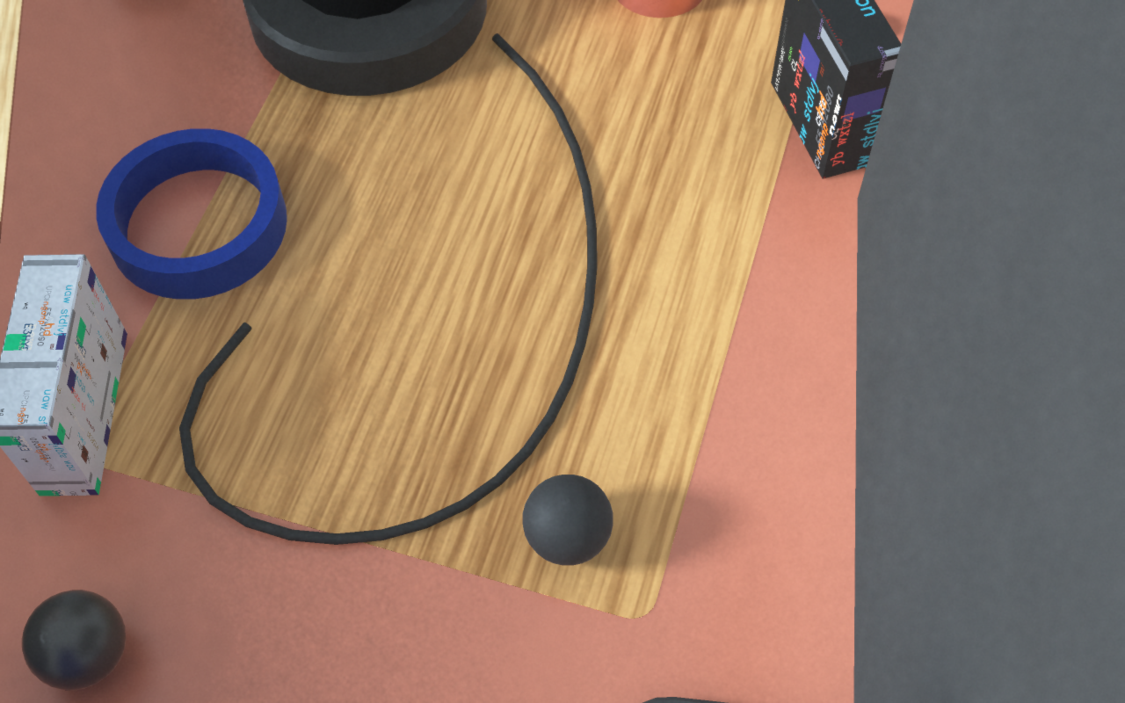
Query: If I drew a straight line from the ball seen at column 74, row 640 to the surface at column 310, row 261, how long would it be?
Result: 9 inches
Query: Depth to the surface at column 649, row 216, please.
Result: 29 inches
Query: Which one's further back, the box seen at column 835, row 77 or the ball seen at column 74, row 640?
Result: the box
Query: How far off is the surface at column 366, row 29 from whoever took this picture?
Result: 30 inches
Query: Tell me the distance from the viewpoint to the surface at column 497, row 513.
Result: 26 inches
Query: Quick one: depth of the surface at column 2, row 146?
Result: 75 inches
